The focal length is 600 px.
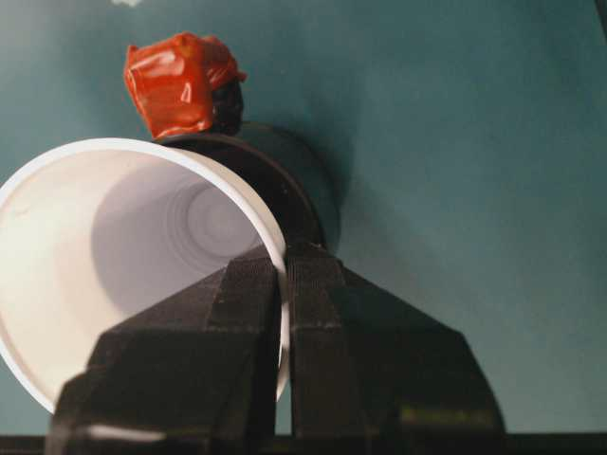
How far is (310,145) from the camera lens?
0.735 ft

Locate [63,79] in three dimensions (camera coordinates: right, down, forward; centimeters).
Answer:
(-9.7, -6.8, 22.6)

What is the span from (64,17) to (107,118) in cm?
3.9

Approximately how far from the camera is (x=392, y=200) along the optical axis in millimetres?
228

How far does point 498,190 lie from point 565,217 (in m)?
0.028

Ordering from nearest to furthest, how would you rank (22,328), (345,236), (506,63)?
(22,328), (506,63), (345,236)

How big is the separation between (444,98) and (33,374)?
161 mm

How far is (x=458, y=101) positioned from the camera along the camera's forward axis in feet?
0.704

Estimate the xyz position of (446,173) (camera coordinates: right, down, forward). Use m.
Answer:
(0.049, -0.031, 0.223)

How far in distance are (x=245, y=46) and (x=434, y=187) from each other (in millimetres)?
87

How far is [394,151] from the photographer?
0.222 m

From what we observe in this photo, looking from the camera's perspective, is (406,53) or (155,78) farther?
(406,53)

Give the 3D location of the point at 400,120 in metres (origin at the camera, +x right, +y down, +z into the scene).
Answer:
(0.031, -0.050, 0.219)

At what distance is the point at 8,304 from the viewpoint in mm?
136

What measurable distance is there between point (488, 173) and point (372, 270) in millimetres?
58

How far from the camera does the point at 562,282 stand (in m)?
0.231

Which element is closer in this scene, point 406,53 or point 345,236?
point 406,53

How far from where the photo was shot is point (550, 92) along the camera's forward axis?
0.210 meters

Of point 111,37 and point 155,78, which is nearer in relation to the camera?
point 155,78

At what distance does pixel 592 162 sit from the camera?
0.216 meters

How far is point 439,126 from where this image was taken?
218mm

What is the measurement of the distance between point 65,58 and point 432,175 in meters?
0.146

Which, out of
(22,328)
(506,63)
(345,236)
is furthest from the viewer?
(345,236)
